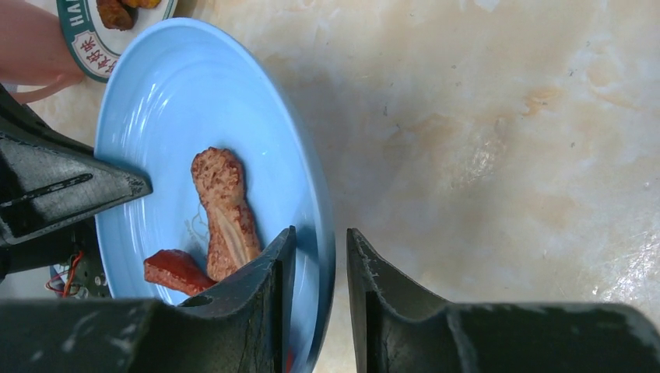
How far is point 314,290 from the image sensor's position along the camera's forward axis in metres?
0.135

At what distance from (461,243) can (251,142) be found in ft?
0.375

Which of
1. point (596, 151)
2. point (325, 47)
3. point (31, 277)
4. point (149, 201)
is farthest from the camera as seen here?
point (31, 277)

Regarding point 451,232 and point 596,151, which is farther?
point 451,232

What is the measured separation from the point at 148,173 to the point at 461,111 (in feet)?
0.631

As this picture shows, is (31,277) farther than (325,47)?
Yes

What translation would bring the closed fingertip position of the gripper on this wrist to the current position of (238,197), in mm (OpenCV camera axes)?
(-40, -16, 14)

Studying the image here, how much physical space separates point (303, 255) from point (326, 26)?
138mm

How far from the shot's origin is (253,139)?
0.158 metres

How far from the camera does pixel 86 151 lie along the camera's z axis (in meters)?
0.222

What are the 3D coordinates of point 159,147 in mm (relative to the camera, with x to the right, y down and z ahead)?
(-106, -26, 208)

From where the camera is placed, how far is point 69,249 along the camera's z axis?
35.7 cm

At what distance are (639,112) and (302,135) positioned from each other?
5.15 inches

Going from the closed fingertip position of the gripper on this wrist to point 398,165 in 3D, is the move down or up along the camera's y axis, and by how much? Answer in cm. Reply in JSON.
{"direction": "up", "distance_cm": 3.3}

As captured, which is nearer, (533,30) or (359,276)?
(359,276)

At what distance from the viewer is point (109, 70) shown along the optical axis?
0.967ft

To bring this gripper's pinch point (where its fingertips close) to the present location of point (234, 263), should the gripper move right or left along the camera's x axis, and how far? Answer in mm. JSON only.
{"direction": "left", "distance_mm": 42}

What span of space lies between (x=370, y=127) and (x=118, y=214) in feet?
0.584

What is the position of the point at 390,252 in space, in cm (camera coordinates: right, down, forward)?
(3.3, 3.5, 18.7)

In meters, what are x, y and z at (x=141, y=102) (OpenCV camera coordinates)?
(-0.114, -0.052, 0.201)

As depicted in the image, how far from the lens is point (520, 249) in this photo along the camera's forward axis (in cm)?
15.3

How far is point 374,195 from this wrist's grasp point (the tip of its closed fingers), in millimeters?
53

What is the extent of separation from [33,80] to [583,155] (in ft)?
1.424

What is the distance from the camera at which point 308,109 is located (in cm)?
21.0

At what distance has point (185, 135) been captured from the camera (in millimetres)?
193

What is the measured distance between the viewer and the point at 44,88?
1.020 feet

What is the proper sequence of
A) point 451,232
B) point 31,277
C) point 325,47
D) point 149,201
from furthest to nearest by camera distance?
point 31,277 > point 149,201 > point 325,47 > point 451,232
